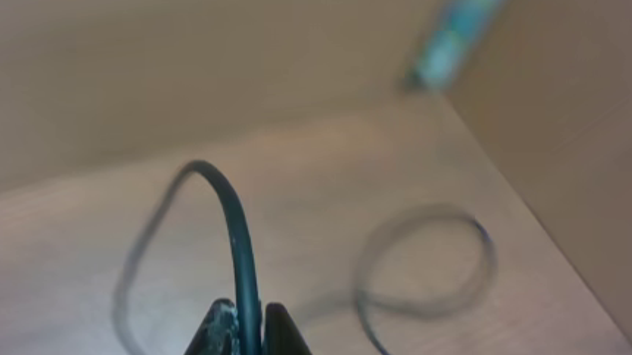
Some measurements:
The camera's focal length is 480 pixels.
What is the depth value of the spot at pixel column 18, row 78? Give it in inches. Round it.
15 inches
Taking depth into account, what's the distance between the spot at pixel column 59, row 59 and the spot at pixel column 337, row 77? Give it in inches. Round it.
13 inches
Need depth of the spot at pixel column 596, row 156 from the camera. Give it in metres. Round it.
0.53 metres
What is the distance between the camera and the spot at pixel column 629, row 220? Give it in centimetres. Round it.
52 centimetres
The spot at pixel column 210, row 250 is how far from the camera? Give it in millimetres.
501 millimetres
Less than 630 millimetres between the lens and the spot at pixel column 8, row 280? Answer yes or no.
yes
